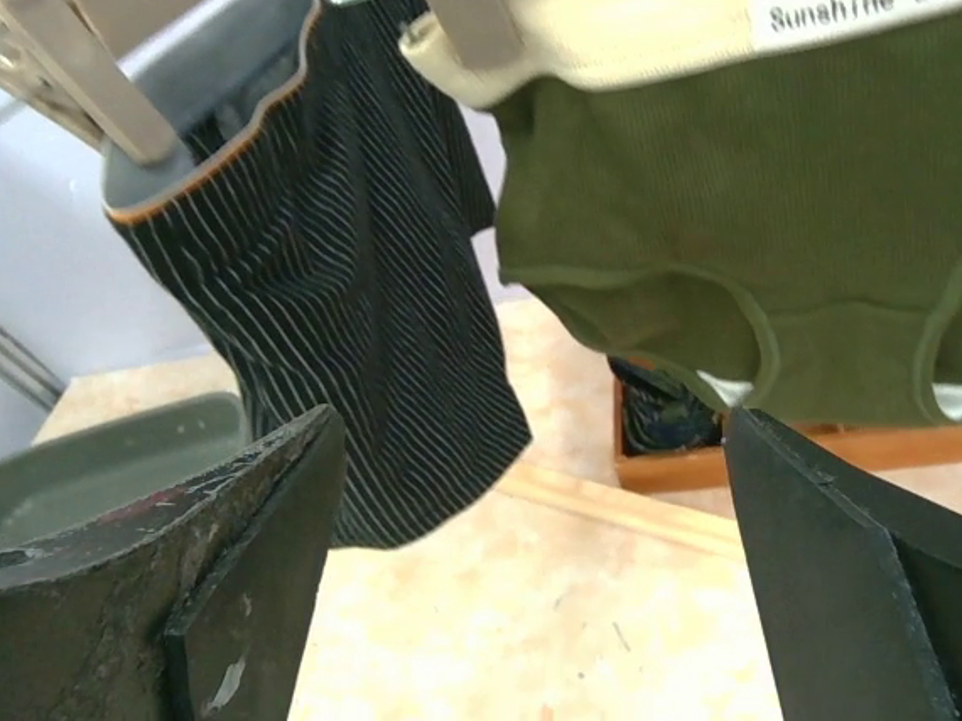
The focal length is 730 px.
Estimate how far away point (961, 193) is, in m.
0.224
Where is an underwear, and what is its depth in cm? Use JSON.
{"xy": [299, 227], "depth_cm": 26.3}
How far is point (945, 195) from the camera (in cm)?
22.7
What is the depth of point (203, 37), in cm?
26.0
